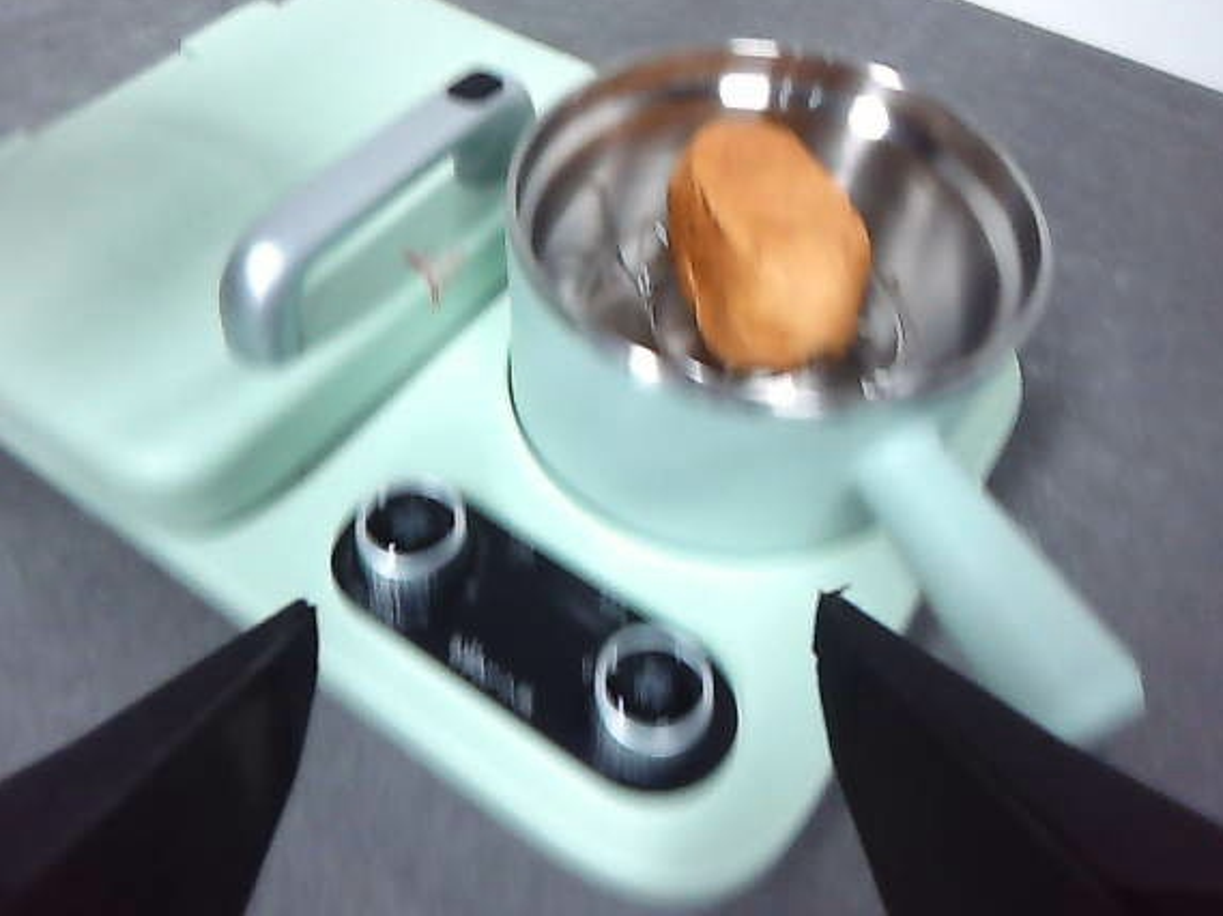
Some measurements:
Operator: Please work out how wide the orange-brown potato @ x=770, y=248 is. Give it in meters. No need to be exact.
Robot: around 0.06 m
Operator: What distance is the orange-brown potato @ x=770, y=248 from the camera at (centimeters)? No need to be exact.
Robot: around 28 cm
